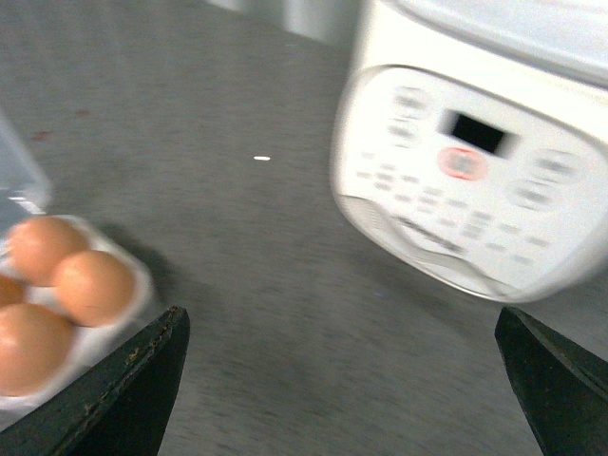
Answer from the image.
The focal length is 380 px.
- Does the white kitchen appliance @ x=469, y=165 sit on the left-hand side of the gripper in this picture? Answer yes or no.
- no
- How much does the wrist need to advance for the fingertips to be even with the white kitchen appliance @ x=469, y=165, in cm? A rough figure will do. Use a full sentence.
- The along-axis distance from the fingertips to the white kitchen appliance @ x=469, y=165 works out to 10 centimetres.
